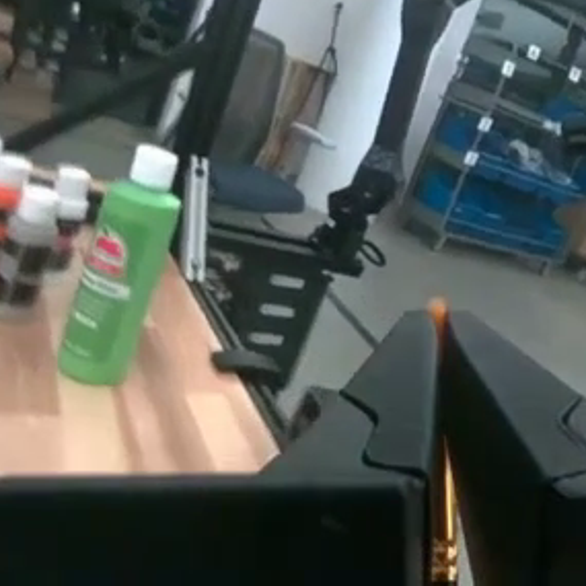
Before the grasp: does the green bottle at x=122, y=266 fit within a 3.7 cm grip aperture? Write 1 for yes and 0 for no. 0
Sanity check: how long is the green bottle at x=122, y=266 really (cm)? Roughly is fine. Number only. 17
